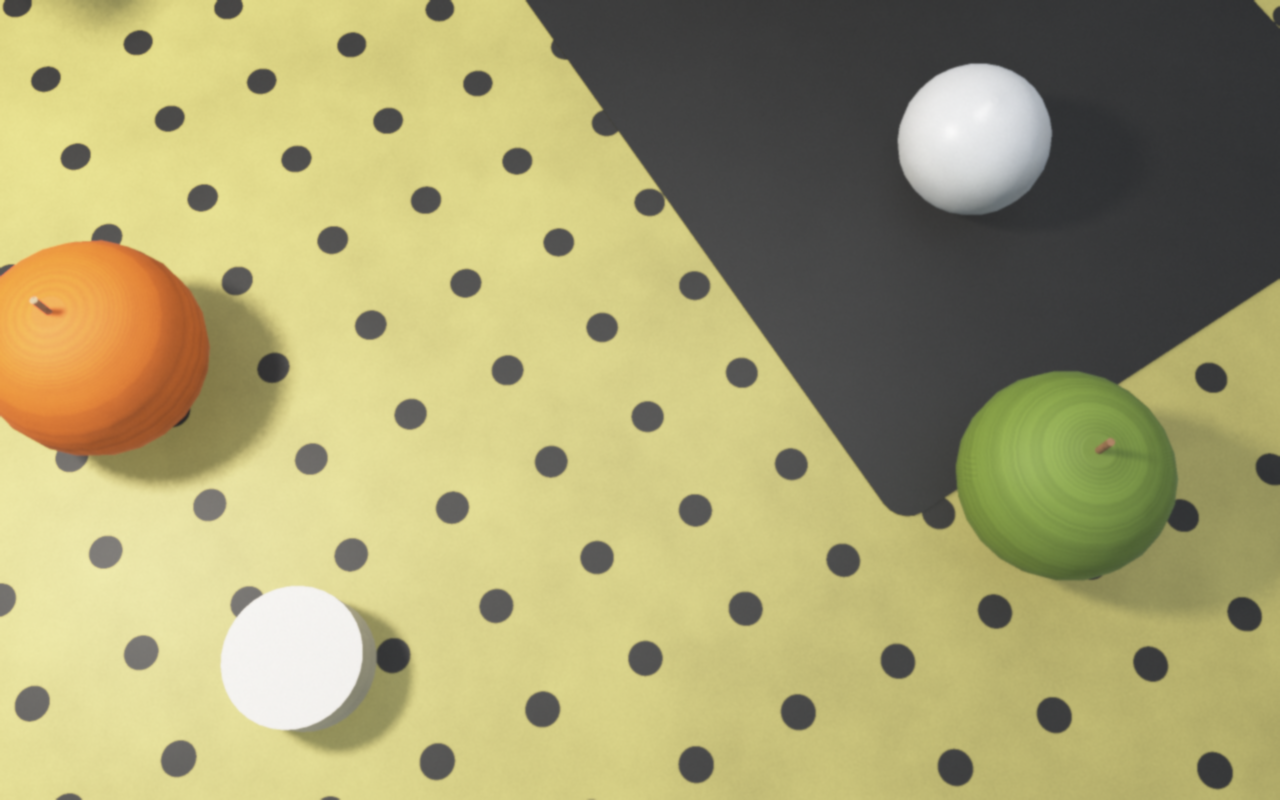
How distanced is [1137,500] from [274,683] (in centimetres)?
29.1

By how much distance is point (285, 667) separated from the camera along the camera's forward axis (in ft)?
1.322

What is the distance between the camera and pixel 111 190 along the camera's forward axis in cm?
48.3

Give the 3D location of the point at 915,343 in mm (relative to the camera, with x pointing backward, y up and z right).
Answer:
(-462, 22, 107)

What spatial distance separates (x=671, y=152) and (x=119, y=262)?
0.215 metres

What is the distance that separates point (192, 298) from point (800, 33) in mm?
270

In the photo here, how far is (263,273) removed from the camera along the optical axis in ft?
1.548

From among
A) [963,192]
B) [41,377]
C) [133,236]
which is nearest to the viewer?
[41,377]

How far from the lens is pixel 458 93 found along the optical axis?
49.7cm

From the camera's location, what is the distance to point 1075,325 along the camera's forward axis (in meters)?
0.465

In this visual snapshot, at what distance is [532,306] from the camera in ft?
1.535

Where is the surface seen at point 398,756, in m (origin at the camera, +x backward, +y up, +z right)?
(-0.417, -0.125, -0.085)

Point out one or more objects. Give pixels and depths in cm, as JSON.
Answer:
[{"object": "cylinder", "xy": [298, 660], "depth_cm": 40.4}]

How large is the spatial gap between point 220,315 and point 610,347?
15.4 centimetres

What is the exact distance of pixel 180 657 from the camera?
1.400 ft

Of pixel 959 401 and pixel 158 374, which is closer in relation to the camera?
pixel 158 374

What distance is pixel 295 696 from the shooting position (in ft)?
1.313

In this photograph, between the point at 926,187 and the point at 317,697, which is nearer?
the point at 317,697
